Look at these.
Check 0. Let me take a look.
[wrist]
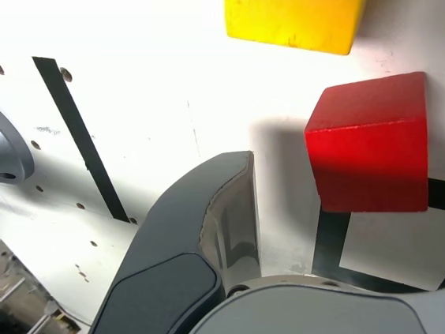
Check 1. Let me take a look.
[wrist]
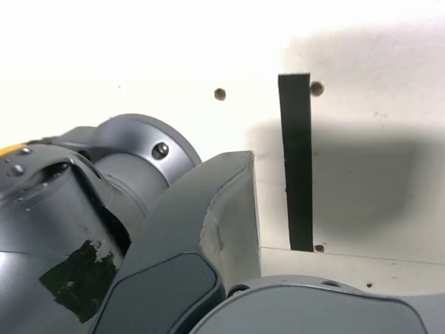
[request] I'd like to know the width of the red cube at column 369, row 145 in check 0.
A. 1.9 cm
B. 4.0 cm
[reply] B. 4.0 cm
